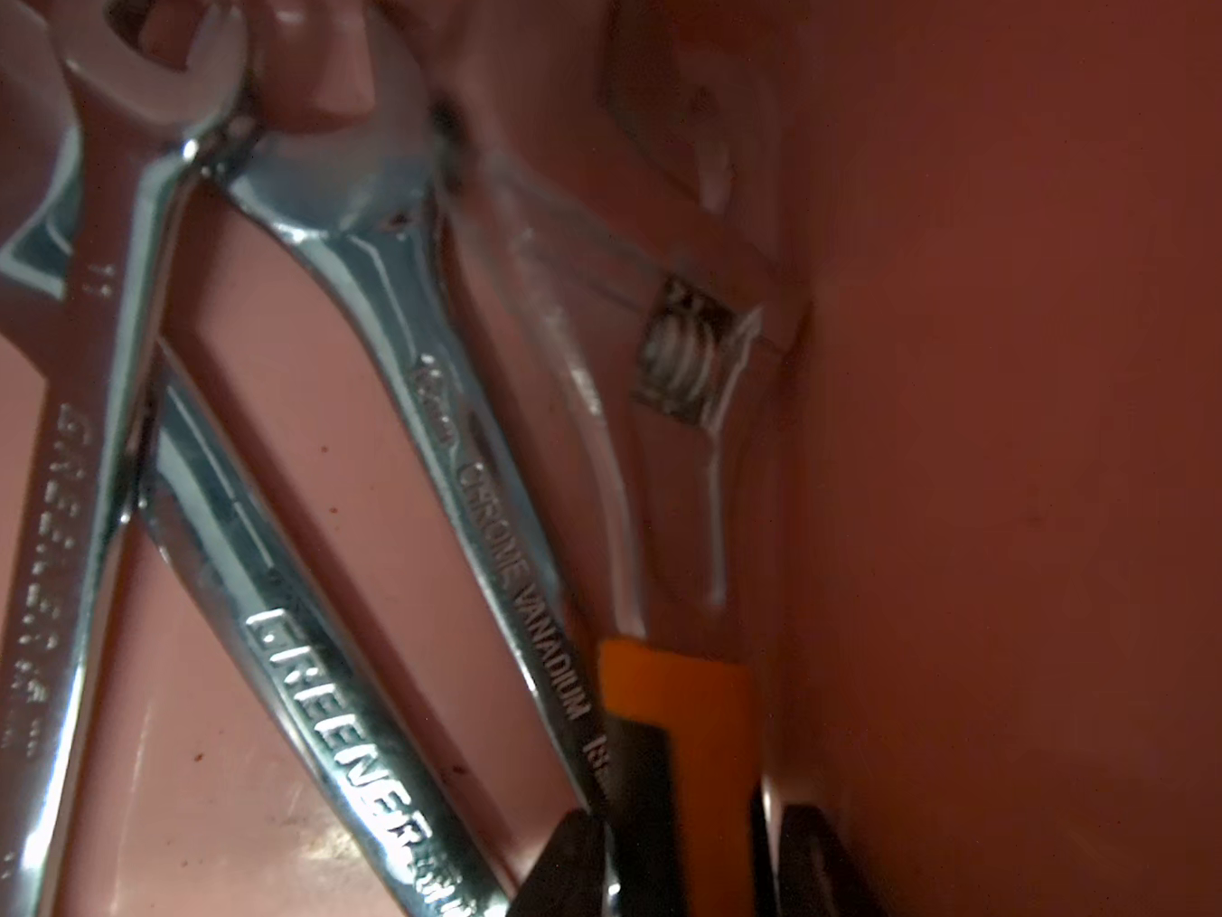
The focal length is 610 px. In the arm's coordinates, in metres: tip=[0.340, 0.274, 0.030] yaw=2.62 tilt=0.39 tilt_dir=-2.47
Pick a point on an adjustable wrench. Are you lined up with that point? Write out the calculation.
Adjustable wrench: pixel (678, 720)
Spot straight below the gripper: (687, 848)
Error right in the image ~ -0.003 m
Error up in the image ~ 0.026 m
Image right, in the arm's axes = (cos(yaw), sin(yaw)) = (cos(2.62), sin(2.62)) = (-0.867, 0.498)
Image up, in the arm's axes = (-sin(yaw), cos(yaw)) = (-0.498, -0.867)
Move = error right * image right + error up * image up = -0.003 * (-0.867, 0.498) + 0.026 * (-0.498, -0.867) = (-0.010, -0.024) m
New position = tip + move = (0.340, 0.274) + (-0.010, -0.024) = (0.330, 0.250) m
Distance to move = sqrt((-0.010)**2 + (-0.024)**2) = 0.026 m
Lined up (within 0.02 m)? 0.026 >= 0.02, so no
